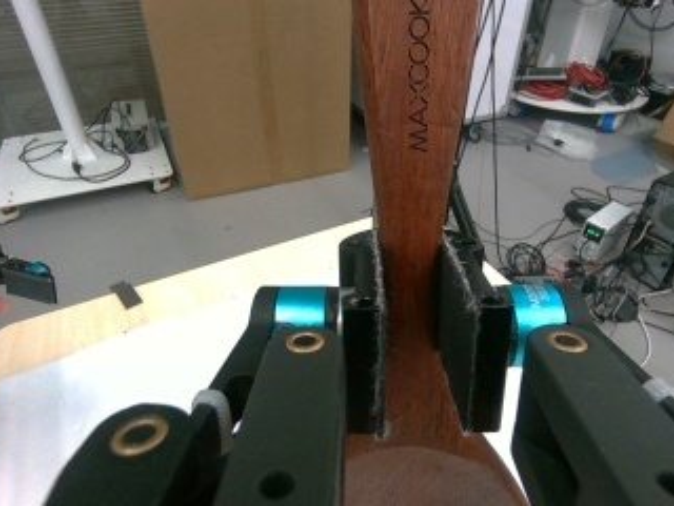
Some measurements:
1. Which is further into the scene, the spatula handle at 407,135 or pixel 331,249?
pixel 331,249
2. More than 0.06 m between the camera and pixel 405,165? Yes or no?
yes
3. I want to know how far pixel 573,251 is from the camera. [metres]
about 1.67 m
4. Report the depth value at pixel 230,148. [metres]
about 1.89 m
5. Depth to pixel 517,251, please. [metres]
about 1.67 m
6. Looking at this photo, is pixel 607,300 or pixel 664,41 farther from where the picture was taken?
pixel 664,41
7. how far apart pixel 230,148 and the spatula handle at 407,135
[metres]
about 1.91 m
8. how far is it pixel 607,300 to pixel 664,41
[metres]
about 2.18 m
